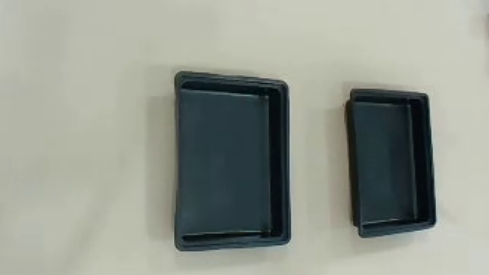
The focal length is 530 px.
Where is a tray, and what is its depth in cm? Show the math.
Position in the image: (232, 185)
Edge pixels: (178, 161), (288, 161)
Apparent size = 288 - 178 = 110 px
True size: about 12.8 cm
Distance = focal length * true size / apparent size = 530 * 12.8 / 110 = 61.7 cm
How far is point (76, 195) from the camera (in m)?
0.524
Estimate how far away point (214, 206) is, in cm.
59.9
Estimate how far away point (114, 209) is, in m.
0.544
